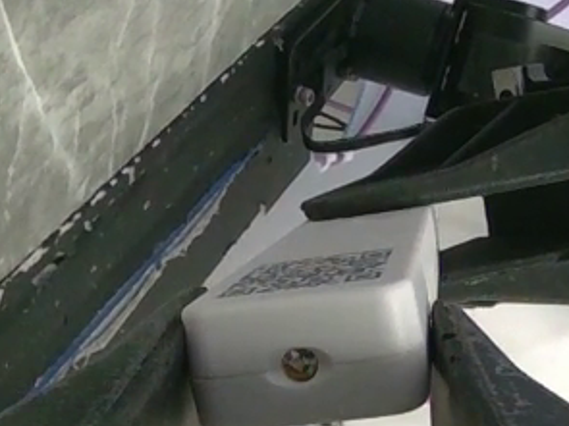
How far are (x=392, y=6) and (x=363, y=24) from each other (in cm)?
2.1

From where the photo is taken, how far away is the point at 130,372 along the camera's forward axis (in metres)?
0.106

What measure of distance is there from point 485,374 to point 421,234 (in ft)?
0.223

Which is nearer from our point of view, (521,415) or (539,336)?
(521,415)

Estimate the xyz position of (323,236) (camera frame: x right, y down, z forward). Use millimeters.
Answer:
(9, 5, 183)

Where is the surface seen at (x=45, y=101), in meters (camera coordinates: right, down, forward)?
(-0.083, -0.039, 0.300)

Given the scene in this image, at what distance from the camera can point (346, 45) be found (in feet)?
1.728

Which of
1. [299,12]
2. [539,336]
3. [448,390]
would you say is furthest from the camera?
[539,336]

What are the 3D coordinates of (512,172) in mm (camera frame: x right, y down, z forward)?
(60, -11, 215)

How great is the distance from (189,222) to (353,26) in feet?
0.586

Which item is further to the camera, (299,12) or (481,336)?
(299,12)

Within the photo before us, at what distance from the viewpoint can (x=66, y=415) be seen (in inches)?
3.64

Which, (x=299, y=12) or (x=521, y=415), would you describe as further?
(x=299, y=12)

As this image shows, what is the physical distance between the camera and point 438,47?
0.507m

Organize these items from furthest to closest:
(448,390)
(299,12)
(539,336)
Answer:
(539,336) → (299,12) → (448,390)

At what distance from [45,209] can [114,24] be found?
75mm

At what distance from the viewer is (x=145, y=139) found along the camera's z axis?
14.57 inches

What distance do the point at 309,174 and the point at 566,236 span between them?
348mm

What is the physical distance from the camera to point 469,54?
1.602 ft

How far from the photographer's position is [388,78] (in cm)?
53.3

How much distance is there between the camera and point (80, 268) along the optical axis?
355 mm

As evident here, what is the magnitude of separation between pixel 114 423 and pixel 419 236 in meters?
0.088

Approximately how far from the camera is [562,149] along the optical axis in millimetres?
213
